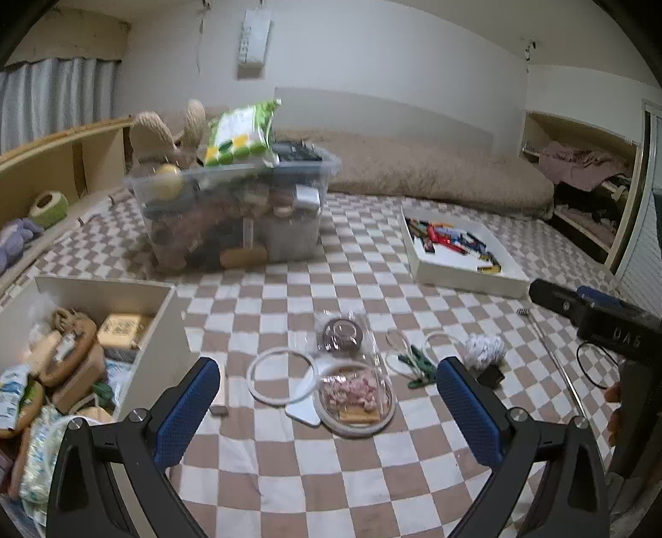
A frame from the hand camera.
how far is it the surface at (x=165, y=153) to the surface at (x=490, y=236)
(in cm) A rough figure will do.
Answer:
It's about 78 centimetres.
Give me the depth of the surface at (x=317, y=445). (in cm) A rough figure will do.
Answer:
The camera is 21 centimetres from the surface at (x=317, y=445).
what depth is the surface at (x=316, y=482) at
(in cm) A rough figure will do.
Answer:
It's 17 centimetres away.
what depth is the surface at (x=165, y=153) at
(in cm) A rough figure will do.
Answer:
Around 33 centimetres.
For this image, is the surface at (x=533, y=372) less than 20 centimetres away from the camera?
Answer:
no
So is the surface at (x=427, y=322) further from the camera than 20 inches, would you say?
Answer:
no
